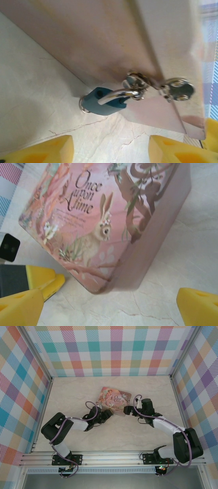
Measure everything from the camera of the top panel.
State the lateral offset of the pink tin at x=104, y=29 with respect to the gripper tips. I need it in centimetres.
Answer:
0.3 cm left.
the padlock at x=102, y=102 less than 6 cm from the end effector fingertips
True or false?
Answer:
True.
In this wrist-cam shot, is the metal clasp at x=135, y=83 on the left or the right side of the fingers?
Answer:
Right.
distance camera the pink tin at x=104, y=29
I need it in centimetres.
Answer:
6.2 cm.
